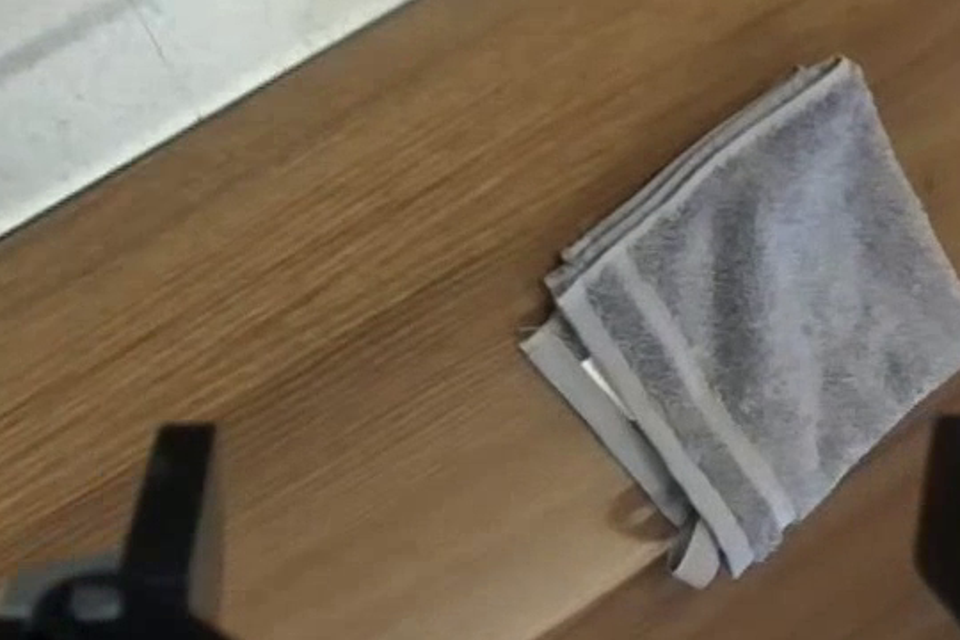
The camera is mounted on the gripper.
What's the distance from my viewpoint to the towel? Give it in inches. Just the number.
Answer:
24.2
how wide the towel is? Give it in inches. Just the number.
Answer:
7.7
